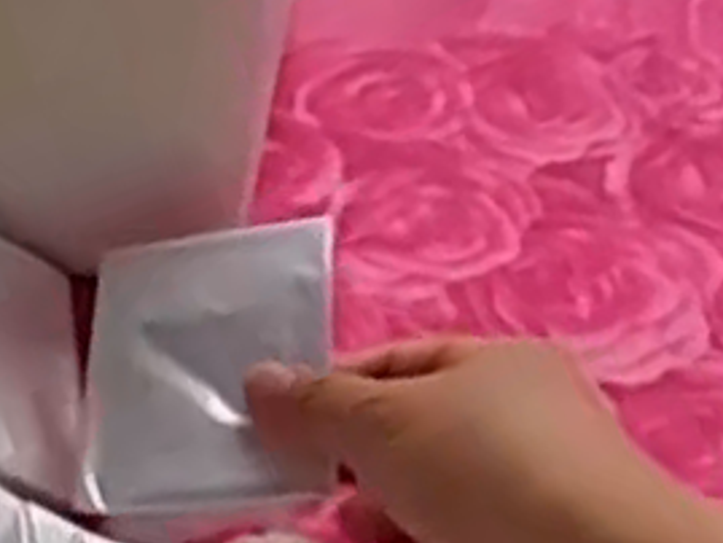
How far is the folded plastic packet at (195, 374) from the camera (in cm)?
44.9
